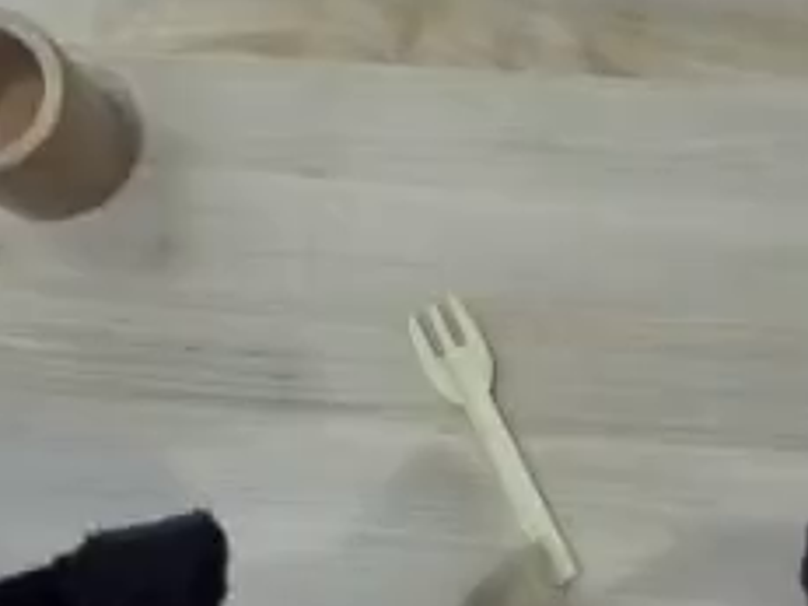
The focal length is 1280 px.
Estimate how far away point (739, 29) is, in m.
0.48
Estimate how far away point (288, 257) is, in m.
0.48
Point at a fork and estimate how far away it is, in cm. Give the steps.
Position in the image: (494, 443)
Endpoints: (434, 306), (552, 583)
Size in pixels = sqrt((552 - 434)^2 + (583 - 306)^2) = 301 px
Actual size ≈ 11.1 cm
Depth = focal length * actual size / size in pixels = 1280 * 11.1 / 301 = 47.2 cm
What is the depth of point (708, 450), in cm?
46.5
